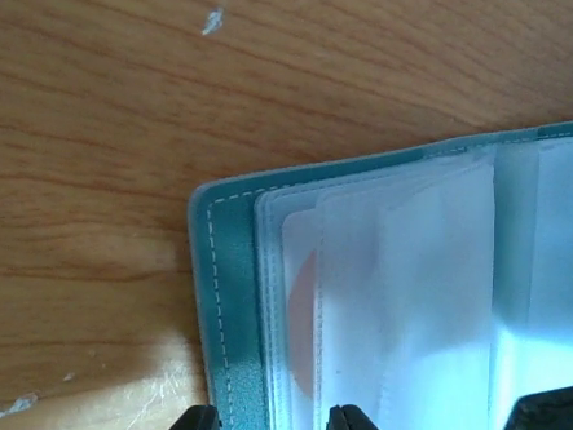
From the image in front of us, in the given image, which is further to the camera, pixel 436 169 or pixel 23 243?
pixel 436 169

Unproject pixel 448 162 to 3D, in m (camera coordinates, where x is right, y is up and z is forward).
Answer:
(0.038, 0.012, 0.122)

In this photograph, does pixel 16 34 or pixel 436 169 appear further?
pixel 436 169

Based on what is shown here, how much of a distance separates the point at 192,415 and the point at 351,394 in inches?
1.65

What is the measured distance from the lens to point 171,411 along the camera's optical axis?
0.354ft

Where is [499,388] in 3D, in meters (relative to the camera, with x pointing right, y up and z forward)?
(0.062, -0.050, 0.145)

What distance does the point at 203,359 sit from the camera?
0.358ft

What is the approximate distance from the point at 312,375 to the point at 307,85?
6.2 cm

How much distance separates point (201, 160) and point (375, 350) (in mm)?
56

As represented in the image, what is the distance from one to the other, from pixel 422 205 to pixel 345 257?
21 millimetres

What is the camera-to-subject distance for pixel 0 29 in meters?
0.081

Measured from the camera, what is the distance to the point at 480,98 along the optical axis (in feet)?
0.441

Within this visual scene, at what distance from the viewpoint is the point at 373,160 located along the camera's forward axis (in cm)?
11.8

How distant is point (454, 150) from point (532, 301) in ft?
0.163

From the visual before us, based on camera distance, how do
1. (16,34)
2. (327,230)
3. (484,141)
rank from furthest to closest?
(484,141)
(327,230)
(16,34)

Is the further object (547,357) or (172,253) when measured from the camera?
(547,357)

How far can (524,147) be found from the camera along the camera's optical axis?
0.132 m

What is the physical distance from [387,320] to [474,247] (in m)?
0.029

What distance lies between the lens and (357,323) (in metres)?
0.109

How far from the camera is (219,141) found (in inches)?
4.03

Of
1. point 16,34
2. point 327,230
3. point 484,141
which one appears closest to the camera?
point 16,34

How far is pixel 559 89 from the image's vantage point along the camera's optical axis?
5.86 inches

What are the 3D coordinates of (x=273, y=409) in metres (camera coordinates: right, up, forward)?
(-0.003, -0.044, 0.110)
